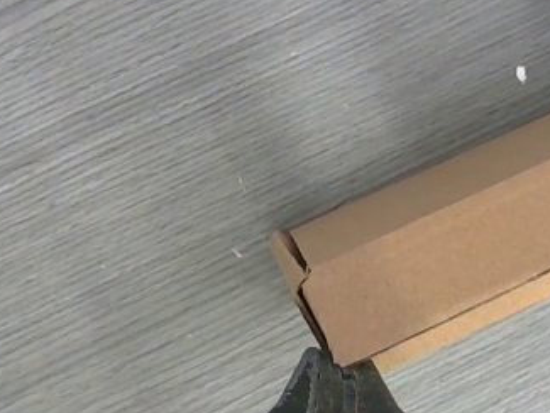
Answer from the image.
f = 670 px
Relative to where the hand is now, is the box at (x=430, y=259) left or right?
Going by the photo, right.
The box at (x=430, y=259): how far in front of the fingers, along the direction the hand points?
Something like 1.4 centimetres.
